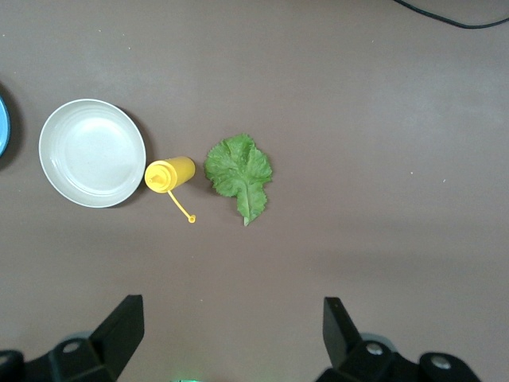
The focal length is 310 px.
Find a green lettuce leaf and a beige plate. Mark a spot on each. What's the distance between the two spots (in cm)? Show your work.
Green lettuce leaf: pixel (240, 171), depth ≈ 57.0 cm
Beige plate: pixel (93, 153), depth ≈ 57.9 cm
Difference across the image ≈ 28.1 cm
Depth difference = 57.9 - 57.0 = 0.9 cm
Distance = √(difference across the image² + depth difference²) = √(28.1² + 0.9²) = 28.1 cm
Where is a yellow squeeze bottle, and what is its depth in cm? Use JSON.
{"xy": [169, 174], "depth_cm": 43.6}
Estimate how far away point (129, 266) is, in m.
0.62
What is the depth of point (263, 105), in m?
0.56
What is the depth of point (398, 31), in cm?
53.5
